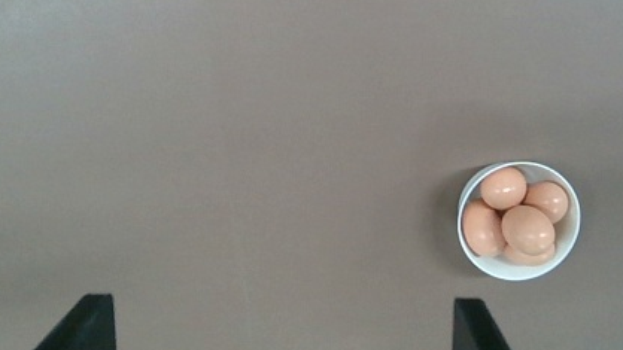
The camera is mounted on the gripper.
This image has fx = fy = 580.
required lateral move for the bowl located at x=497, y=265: Right.
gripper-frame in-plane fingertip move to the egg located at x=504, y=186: Right 18.4 cm / down 6.7 cm.
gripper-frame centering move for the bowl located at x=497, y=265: Right 18.1 cm / down 14.8 cm.
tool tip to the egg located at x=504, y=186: 42.7 cm.
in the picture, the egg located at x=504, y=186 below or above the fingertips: Above.
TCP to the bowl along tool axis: 38.4 cm.
